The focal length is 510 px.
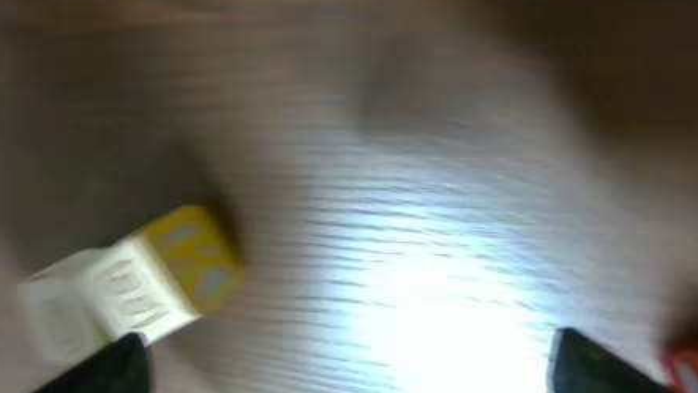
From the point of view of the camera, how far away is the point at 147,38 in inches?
6.26

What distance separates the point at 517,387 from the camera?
151 millimetres

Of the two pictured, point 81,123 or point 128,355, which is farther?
point 81,123

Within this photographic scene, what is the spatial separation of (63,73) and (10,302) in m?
0.110

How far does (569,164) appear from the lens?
0.129 m

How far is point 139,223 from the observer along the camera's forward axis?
181 millimetres

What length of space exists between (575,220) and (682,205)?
0.95 inches

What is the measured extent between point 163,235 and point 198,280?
17mm

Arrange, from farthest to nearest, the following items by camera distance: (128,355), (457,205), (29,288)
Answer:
(29,288) > (457,205) > (128,355)

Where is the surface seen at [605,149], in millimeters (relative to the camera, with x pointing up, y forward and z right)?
(12, 126, 63)

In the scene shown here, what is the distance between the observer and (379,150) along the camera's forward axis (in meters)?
0.144

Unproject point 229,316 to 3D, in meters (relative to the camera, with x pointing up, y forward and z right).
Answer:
(-0.042, 0.179, -0.042)

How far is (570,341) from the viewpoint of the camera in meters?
0.089

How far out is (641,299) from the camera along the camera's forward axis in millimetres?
133

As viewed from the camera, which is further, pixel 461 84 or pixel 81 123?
pixel 81 123

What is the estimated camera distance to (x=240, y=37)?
0.488 ft

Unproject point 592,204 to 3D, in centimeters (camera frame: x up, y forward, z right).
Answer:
(-0.2, 13.0, 6.2)

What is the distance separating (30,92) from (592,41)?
183 millimetres

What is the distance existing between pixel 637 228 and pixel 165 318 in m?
0.130

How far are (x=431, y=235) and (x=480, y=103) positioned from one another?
0.130 ft

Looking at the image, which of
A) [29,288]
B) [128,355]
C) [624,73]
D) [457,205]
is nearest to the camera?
[128,355]

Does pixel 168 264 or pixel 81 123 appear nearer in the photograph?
pixel 168 264

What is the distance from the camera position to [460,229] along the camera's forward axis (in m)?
0.143
